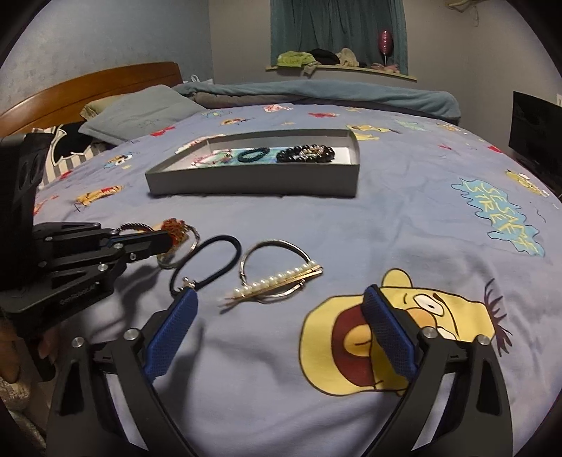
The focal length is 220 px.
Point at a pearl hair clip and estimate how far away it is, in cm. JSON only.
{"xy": [256, 291], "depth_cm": 13.1}
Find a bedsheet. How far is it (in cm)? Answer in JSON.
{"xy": [455, 230], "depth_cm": 15.3}
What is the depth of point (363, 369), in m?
0.089
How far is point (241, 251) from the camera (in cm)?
15.8
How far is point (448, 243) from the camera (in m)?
0.130
